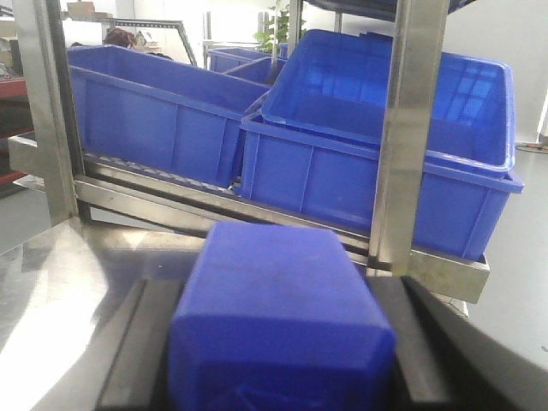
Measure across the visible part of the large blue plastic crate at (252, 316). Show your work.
True size ≈ 3.8 cm
Edge pixels: (174, 316), (384, 316)
Apparent size = 384 − 174 = 210 px
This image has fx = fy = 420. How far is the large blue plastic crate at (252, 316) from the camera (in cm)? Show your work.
Distance from the camera = focal length × true size / apparent size = 420 × 3.8 / 210 = 7.6 cm
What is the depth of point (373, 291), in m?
0.101
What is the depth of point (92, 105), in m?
0.853
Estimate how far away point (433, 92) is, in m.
0.572
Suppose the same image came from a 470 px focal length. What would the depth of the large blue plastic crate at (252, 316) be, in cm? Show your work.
Distance from the camera = focal length × true size / apparent size = 470 × 3.8 / 210 = 8.5 cm
